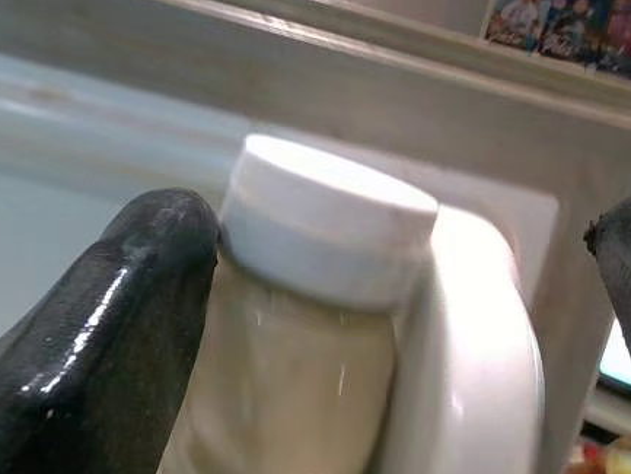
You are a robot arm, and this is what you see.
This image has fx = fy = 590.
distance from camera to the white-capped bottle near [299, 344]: 9.8 cm
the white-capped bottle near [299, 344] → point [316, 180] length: 2.8 cm
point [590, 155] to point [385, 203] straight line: 7.6 cm
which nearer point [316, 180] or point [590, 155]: point [316, 180]
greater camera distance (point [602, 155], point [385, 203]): point [602, 155]
